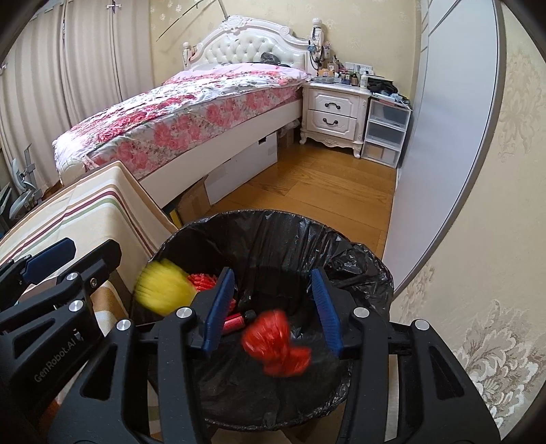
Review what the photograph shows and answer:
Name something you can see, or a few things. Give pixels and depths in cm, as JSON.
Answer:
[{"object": "black-lined trash bin", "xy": [259, 222], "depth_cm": 29.3}]

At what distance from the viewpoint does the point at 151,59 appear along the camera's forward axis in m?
2.01

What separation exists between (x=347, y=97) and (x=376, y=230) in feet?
3.29

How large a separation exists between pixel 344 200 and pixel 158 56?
328.2 cm

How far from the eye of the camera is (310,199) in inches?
47.07

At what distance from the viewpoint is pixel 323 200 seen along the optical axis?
3.894 feet

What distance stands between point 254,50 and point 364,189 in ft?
5.75

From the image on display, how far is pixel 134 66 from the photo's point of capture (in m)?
1.84

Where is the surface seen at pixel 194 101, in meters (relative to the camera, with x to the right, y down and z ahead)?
(-0.338, -0.501, 0.745)

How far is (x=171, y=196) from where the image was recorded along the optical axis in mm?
836

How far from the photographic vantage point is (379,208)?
1126 mm

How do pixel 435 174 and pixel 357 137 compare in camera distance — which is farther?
pixel 357 137

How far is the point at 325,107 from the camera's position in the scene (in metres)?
1.43

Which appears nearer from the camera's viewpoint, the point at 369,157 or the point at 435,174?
the point at 435,174

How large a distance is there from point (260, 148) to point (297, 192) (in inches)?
14.72

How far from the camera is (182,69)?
7.235 ft

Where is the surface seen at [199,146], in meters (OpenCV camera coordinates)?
(-0.334, -0.333, 0.863)

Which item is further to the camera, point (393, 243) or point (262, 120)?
point (262, 120)
